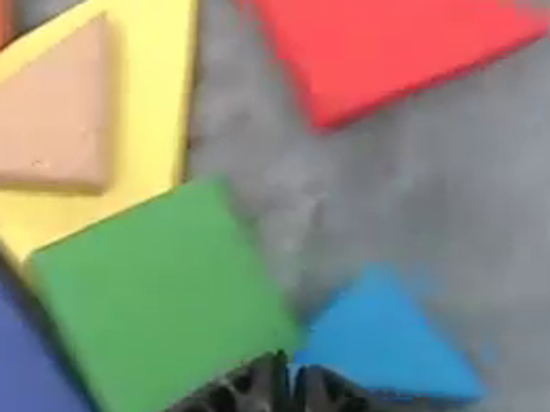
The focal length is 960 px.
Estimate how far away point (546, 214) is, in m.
0.219
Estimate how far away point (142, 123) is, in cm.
18.2
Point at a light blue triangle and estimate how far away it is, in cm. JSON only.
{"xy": [383, 336], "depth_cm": 18.7}
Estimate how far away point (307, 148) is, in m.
0.202
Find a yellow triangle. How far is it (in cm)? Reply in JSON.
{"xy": [142, 58], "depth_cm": 18.5}
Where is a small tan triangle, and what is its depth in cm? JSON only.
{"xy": [26, 123], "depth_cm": 16.7}
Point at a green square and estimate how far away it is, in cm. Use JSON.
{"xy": [159, 294], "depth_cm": 17.0}
